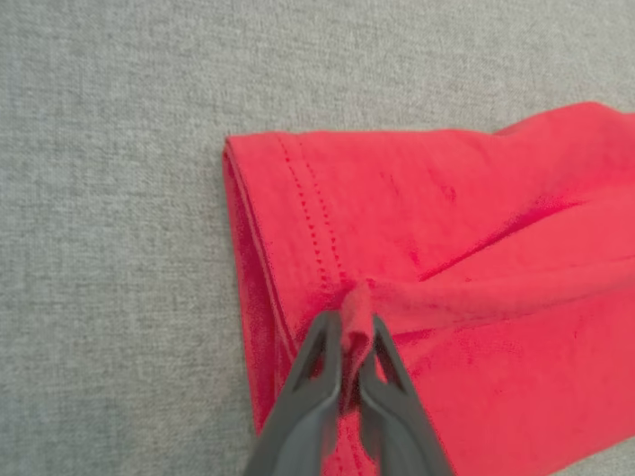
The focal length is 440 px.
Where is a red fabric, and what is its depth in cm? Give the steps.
Pixel: (540, 244)
Edges: (541, 114), (573, 461)
Size in the image = sqrt((573 - 541)^2 + (461 - 114)^2) = 348 px
Actual size: about 14.0 cm
Distance from the camera = focal length * actual size / size in the image = 440 * 14.0 / 348 = 17.7 cm
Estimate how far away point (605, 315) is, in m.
0.18
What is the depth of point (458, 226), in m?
0.15
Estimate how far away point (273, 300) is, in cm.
12.5
